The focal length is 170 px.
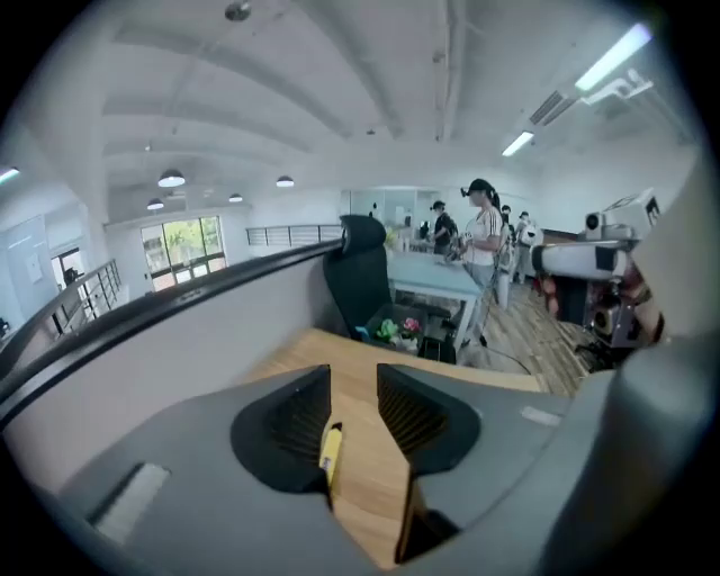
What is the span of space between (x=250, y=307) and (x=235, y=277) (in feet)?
0.304

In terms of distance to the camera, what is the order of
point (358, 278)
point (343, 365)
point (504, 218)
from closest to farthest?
point (343, 365) < point (358, 278) < point (504, 218)

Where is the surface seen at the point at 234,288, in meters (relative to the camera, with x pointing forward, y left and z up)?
(0.377, 0.307, -0.005)

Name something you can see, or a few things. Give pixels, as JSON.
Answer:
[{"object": "knife", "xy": [330, 450]}]

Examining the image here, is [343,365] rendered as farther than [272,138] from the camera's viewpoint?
No

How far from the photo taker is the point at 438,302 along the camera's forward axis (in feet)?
8.207

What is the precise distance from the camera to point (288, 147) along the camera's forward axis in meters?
4.318

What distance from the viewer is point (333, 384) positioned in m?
0.409

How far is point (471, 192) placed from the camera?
124.0 cm

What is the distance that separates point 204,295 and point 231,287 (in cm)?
7.1

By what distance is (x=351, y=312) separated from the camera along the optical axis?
2.385 ft

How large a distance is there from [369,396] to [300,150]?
6715 millimetres

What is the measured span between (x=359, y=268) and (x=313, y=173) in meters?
6.048

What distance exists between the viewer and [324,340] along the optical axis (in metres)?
0.578

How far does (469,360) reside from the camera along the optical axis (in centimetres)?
138.2

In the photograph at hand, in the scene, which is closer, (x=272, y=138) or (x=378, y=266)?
(x=378, y=266)

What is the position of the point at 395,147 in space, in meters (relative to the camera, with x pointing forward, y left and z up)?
(4.149, -1.168, 4.114)

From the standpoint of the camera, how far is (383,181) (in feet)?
15.528
